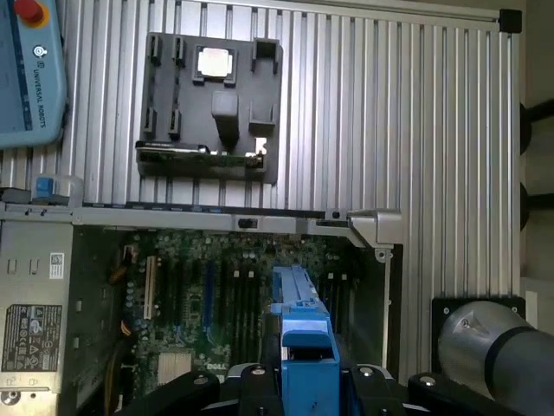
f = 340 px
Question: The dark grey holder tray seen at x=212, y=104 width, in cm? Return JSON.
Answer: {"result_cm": 20.0}

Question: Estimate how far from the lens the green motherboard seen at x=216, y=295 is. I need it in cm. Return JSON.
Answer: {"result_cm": 49.2}

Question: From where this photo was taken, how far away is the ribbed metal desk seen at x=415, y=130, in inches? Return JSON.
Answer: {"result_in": 21.7}

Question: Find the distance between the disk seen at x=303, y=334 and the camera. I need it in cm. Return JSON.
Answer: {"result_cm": 11.0}

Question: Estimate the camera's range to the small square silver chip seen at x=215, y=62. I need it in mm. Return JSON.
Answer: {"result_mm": 502}

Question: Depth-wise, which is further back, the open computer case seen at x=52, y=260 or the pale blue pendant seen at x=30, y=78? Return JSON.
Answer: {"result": "pale blue pendant"}

